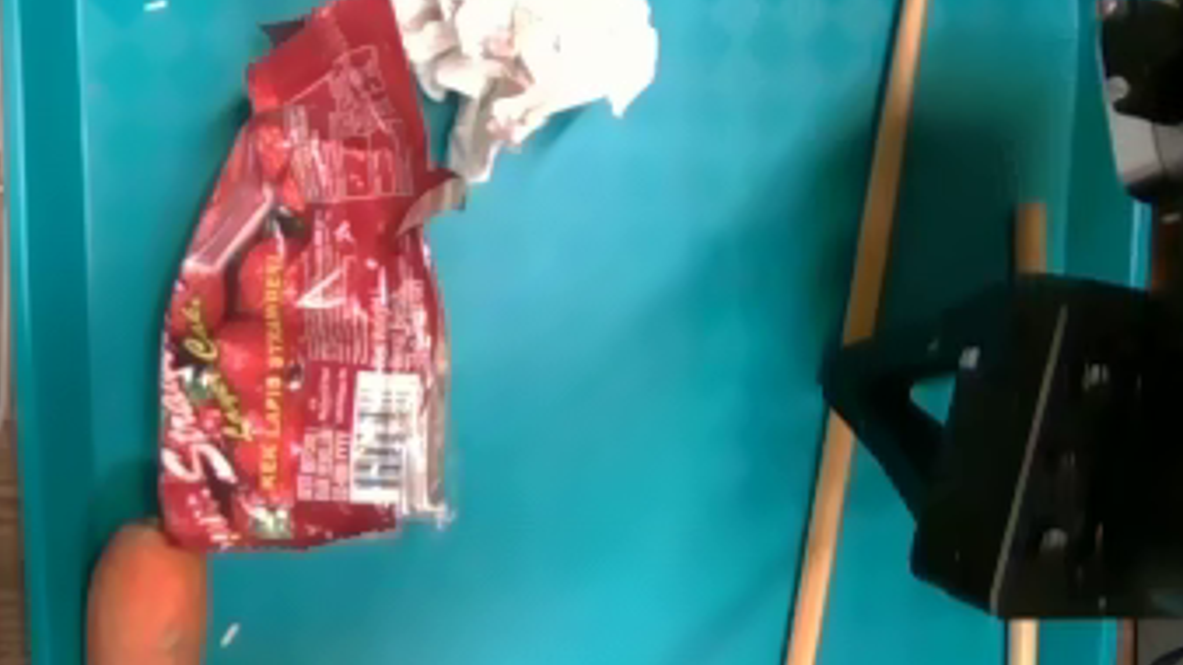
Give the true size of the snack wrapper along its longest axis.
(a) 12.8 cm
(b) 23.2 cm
a
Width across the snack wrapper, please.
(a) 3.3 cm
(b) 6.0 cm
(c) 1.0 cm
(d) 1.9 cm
b
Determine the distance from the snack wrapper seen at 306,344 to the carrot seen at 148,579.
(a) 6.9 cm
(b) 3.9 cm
a
